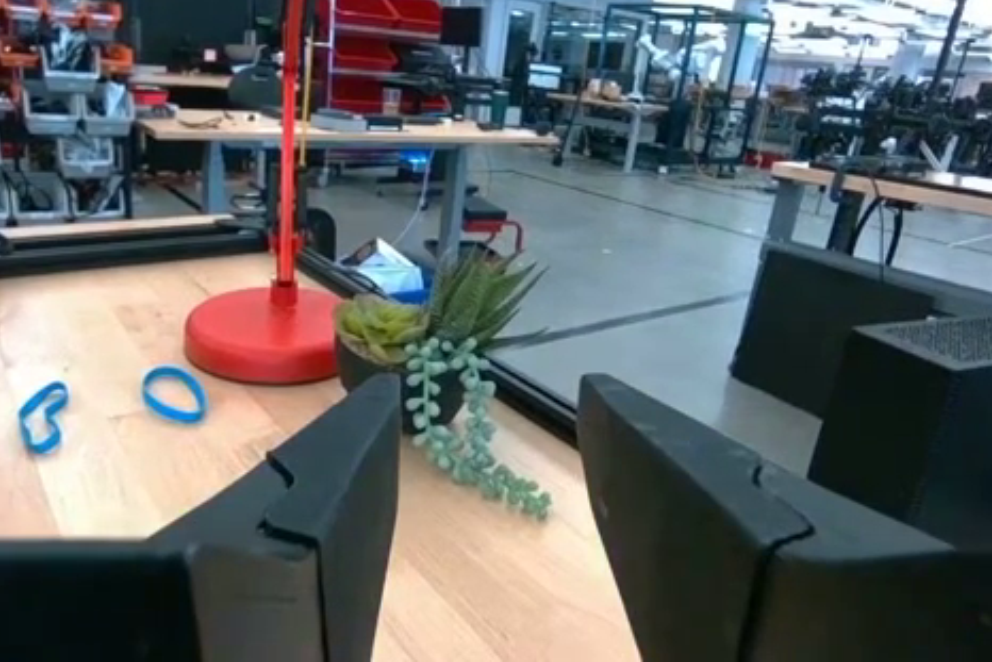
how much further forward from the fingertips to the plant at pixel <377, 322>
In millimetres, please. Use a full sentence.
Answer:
Counting only the direction the gripper points, the plant at pixel <377, 322> is ahead of the jaw tips by 312 millimetres.
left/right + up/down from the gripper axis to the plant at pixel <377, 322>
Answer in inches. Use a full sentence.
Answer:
It's 1.5 inches to the left and 4.9 inches down in the gripper's frame.
